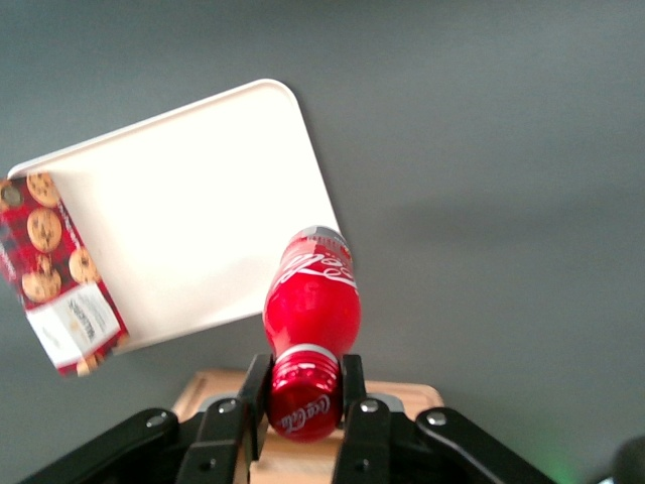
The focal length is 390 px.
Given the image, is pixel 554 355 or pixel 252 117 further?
pixel 554 355

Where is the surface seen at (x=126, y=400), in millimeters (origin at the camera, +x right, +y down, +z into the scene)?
(-289, 228, 554)

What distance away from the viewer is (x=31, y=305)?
41.2cm

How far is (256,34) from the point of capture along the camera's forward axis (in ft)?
1.376

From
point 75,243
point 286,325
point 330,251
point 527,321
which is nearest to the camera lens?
point 286,325

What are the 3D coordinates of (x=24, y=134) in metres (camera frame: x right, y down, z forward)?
(-0.354, -0.126, 0.450)

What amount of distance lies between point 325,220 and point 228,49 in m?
0.219

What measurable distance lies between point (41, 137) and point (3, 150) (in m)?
0.051

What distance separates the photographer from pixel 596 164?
0.457 metres

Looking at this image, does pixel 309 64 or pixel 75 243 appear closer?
pixel 309 64

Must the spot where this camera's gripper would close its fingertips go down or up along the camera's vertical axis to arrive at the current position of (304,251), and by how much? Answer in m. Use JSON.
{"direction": "up", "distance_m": 0.048}

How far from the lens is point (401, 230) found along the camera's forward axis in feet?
1.577

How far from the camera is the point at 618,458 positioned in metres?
0.579

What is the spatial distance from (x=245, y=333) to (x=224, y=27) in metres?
0.370

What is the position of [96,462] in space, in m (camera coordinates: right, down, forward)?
(-0.053, 0.051, 0.088)

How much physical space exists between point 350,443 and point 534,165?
463mm

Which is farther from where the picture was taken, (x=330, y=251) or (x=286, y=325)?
(x=330, y=251)

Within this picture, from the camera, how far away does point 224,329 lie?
520 mm

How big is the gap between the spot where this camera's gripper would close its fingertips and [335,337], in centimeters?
2.4

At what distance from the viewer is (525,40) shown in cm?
42.0

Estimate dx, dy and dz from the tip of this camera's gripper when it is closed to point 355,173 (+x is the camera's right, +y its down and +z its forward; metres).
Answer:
(0.043, -0.135, 0.306)

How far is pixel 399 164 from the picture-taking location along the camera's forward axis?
0.458 meters

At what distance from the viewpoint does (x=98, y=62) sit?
42.7cm

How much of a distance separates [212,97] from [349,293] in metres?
0.335

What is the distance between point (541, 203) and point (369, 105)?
241mm

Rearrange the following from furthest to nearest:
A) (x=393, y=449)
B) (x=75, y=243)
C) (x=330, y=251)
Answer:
(x=75, y=243), (x=330, y=251), (x=393, y=449)

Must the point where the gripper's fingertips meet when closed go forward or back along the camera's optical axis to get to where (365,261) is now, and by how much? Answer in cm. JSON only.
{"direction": "forward", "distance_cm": 33.8}
